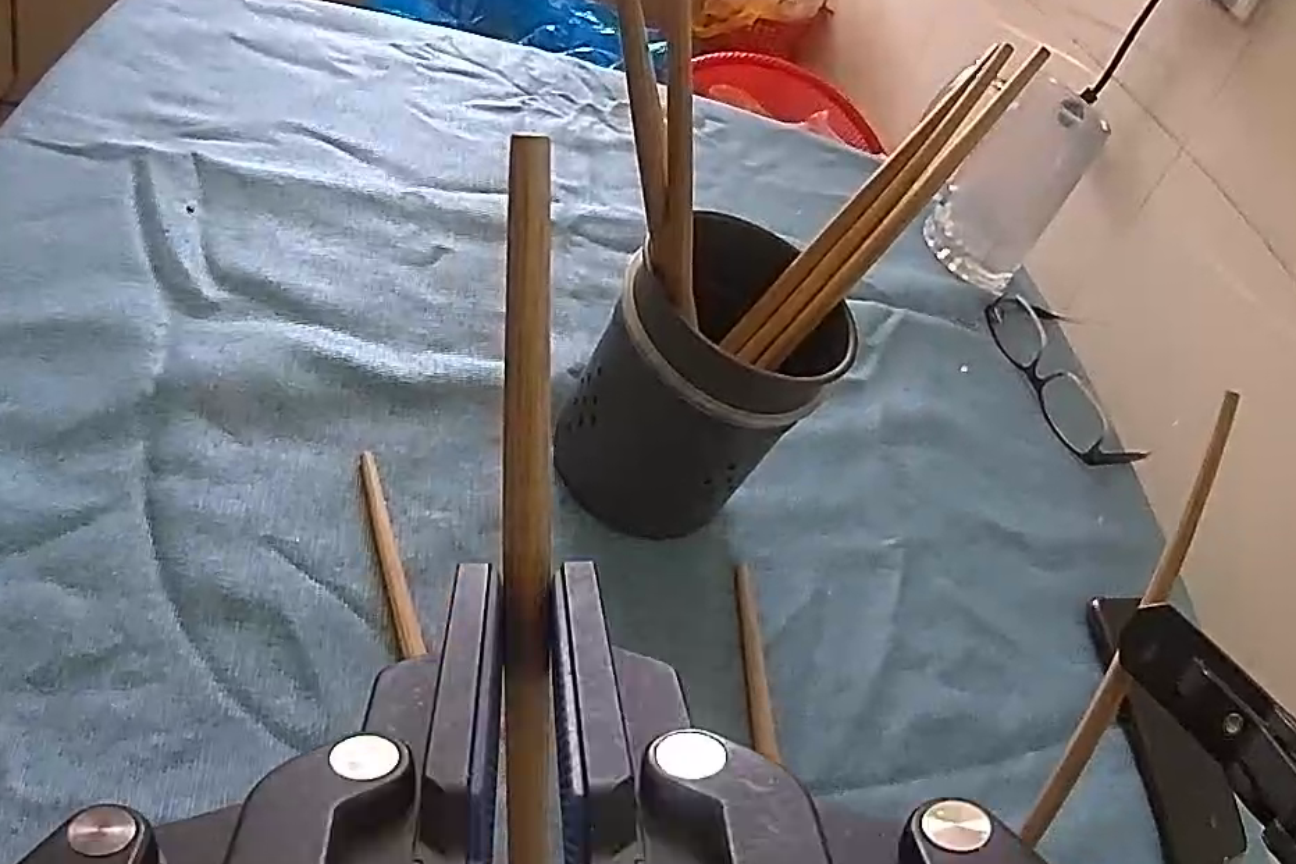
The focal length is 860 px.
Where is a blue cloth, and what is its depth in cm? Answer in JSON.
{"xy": [50, 554], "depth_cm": 24.3}
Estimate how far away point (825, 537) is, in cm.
35.1
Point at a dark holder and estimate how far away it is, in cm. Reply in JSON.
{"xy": [661, 427], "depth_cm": 28.1}
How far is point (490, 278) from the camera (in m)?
0.402
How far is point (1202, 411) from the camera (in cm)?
52.6
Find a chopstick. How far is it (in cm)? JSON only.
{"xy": [406, 629], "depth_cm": 26.5}
